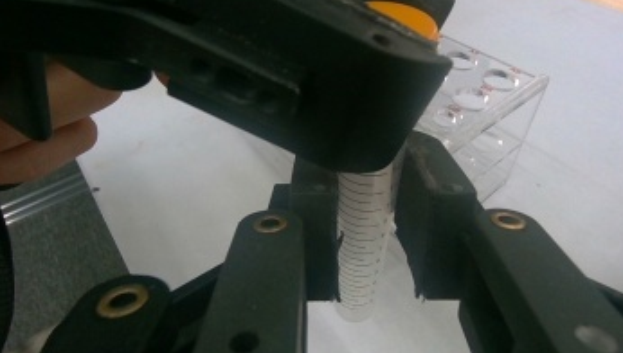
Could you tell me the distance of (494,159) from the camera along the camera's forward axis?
198mm

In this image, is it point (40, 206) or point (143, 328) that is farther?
point (40, 206)

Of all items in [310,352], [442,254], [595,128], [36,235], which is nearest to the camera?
[442,254]

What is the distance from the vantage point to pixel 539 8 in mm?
389

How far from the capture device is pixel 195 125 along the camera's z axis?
0.284 metres

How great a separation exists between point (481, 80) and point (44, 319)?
1.025 meters

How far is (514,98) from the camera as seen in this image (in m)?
0.170

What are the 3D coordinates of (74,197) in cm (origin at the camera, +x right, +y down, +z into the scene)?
(-65.4, 5.7, 112.8)

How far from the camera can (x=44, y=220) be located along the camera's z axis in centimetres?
107.4

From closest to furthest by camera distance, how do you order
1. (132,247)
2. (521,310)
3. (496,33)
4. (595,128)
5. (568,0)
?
(521,310) → (132,247) → (595,128) → (496,33) → (568,0)

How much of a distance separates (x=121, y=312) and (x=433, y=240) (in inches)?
2.39

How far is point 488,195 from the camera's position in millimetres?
221

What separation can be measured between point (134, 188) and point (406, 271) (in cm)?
16.8

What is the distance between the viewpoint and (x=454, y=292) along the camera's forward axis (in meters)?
0.090

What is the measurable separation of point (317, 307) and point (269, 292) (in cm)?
12.8

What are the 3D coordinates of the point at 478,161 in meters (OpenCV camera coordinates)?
(0.086, -0.008, 0.196)

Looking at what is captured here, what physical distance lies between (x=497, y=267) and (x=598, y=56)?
354 mm

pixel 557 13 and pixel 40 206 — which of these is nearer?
pixel 557 13

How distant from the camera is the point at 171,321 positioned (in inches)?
2.73

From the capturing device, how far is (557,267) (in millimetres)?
65

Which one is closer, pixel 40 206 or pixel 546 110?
pixel 546 110

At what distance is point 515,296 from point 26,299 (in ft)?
3.672

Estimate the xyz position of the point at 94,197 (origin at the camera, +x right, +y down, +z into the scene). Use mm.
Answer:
(-129, 12, 243)
